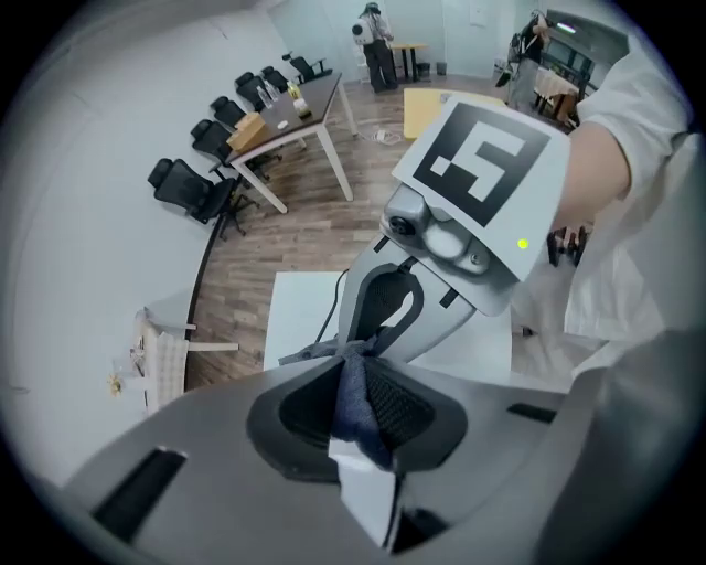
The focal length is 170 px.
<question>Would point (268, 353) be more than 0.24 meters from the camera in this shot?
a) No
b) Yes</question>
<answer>b</answer>
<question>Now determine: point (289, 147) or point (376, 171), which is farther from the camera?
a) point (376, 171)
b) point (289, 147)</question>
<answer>b</answer>
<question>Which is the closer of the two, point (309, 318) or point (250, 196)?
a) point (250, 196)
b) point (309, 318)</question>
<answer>b</answer>
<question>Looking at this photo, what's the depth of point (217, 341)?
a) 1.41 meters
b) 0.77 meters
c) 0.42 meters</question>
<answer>a</answer>
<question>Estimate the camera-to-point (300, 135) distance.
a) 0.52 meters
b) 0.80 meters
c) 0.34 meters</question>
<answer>b</answer>
